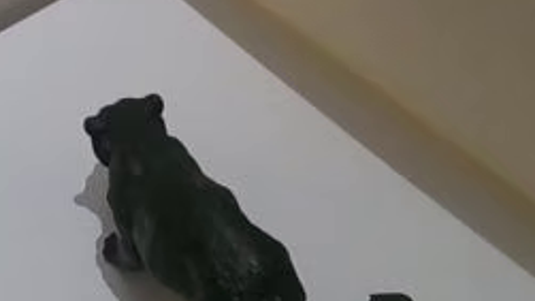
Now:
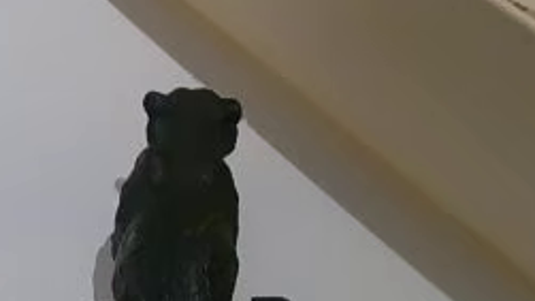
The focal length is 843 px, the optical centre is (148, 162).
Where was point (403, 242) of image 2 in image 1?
[447, 195]
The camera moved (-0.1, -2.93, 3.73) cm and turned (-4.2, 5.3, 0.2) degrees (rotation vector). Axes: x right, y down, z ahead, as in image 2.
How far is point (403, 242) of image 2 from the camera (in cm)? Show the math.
Match in image 1: (447, 195)
Lens distortion: small
Corrected for the turn = (447, 195) rotated by (4.2, -5.3, -0.2) degrees = (362, 132)
Parallax in y = 132 - 242 = -110 px
Pixels from centre = 132 - 162 = -30 px
Depth = (focal length * move down - pixels from centre * move ahead) / parallax = (843 * (-2.93) - (-30) * 3.73) / (-110) = (-2469.99 - (-111.9)) / (-110) = -2358.09 / (-110) = 21.4 cm
